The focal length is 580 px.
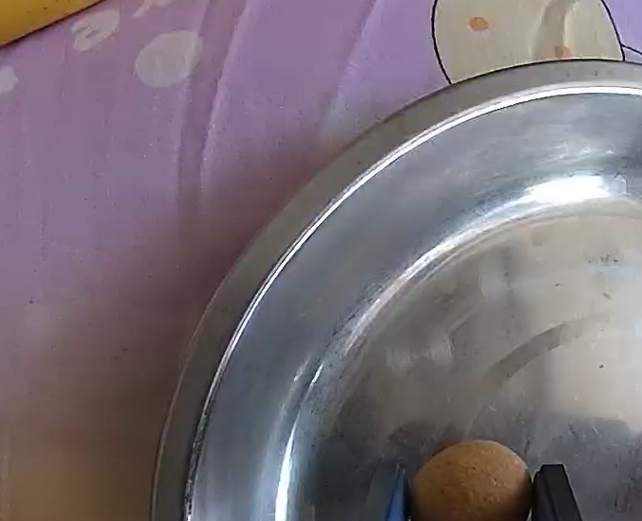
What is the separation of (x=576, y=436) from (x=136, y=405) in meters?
0.116

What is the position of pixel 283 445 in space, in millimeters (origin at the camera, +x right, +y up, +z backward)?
(-10, -42, -129)

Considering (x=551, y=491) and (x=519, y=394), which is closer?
(x=551, y=491)

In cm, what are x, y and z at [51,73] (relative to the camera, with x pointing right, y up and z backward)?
(-8.2, 5.5, -15.2)

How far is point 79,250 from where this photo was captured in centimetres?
14.1

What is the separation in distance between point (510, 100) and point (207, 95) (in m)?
0.076

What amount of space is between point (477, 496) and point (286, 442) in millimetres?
47

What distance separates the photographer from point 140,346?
0.453 feet

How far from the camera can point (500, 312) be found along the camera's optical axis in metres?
0.145

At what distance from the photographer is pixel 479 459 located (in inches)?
4.26

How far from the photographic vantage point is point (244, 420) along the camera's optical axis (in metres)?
0.118

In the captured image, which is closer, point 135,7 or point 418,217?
point 418,217

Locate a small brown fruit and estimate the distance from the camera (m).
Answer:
[470,500], 0.104 m

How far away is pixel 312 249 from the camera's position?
0.382 ft

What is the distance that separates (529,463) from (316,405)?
0.195 feet

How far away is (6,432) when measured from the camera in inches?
5.29

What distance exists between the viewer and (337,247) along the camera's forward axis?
12.1cm
